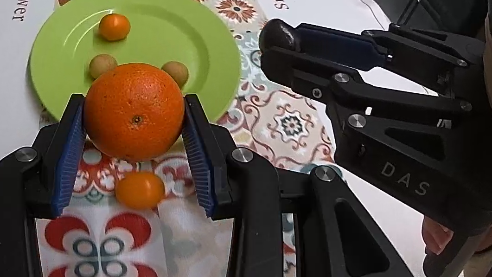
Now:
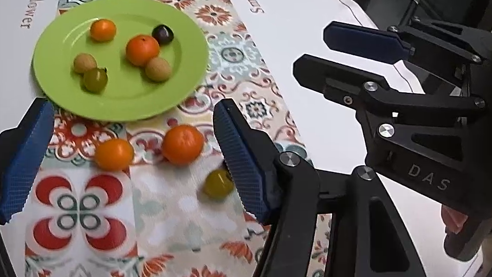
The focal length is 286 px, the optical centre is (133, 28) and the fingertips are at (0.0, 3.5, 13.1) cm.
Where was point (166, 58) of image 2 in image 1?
[185, 61]
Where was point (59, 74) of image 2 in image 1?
[62, 79]
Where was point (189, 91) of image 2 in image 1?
[225, 105]
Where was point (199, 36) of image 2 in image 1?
[227, 37]
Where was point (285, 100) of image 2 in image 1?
[319, 113]
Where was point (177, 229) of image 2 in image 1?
[214, 270]
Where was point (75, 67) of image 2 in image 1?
[91, 71]
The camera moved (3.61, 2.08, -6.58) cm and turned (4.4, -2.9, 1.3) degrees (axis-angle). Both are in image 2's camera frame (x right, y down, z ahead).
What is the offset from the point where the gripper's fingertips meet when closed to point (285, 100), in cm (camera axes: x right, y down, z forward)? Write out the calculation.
Same point in image 1: (319, 113)
Lens distortion: too large to triangulate
Depth ≈ 30.4 cm
Right of the camera ≈ 18.5 cm
Down from the camera ≈ 8.7 cm
Offset = (right, down, depth) - fingertips = (18.5, 8.7, 30.4) - (0.0, 3.5, 13.1) = (18.5, 5.2, 17.3) cm
Between the fingers? no
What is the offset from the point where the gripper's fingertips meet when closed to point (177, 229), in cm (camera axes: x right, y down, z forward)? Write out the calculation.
Same point in image 1: (214, 270)
Lens distortion: too large to triangulate
Depth ≈ 20.3 cm
Right of the camera ≈ 3.8 cm
Down from the camera ≈ 17.5 cm
Offset = (right, down, depth) - fingertips = (3.8, 17.5, 20.3) - (0.0, 3.5, 13.1) = (3.8, 14.0, 7.2) cm
Between the fingers? no
